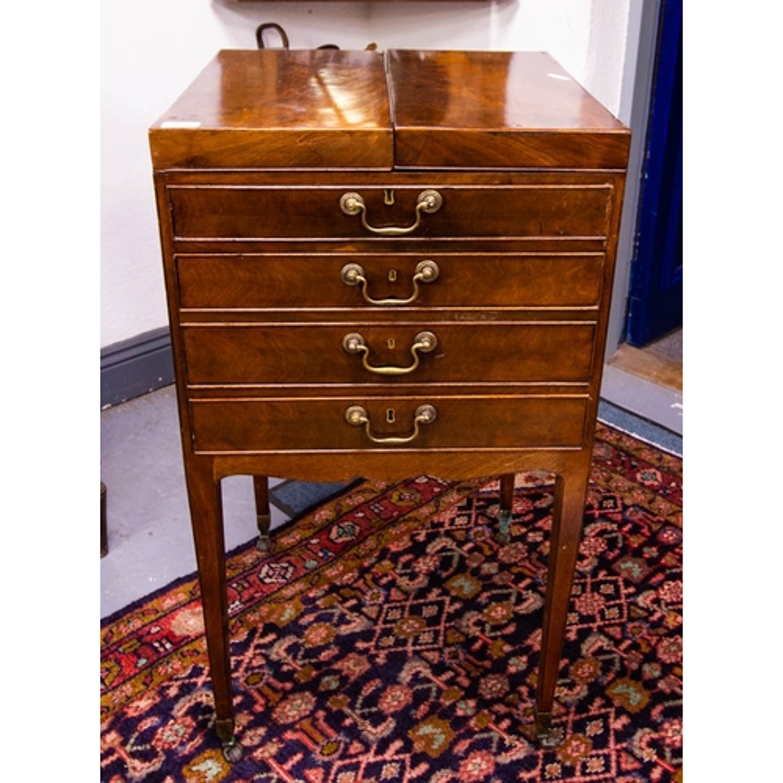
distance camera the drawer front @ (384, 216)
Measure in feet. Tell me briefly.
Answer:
Roughly 4.9 ft from the viewpoint.
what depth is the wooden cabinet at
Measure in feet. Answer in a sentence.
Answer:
Its depth is about 5.0 ft.
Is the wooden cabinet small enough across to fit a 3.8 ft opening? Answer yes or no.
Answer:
Yes
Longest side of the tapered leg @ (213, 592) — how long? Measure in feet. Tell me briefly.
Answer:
Roughly 1.2 ft.
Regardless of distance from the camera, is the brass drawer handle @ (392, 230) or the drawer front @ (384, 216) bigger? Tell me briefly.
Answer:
the drawer front
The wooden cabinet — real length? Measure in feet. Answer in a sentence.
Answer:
It measures roughly 2.6 ft.
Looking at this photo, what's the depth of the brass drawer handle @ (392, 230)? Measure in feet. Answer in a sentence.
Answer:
The camera is 4.9 ft from the brass drawer handle @ (392, 230).
